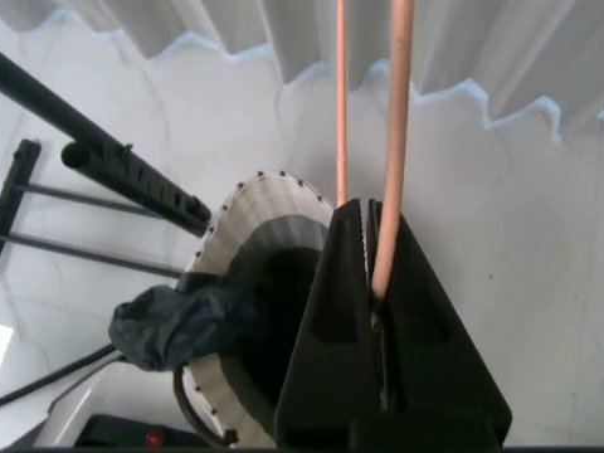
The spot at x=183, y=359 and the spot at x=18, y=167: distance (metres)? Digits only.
0.93
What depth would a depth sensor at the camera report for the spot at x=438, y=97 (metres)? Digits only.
1.11
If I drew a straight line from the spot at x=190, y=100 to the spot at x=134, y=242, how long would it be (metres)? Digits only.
0.43
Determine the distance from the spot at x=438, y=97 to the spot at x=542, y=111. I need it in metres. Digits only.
0.29
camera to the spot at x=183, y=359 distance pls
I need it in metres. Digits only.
0.55
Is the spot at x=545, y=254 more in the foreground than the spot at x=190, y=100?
Yes
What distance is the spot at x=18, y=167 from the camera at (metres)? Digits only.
1.16
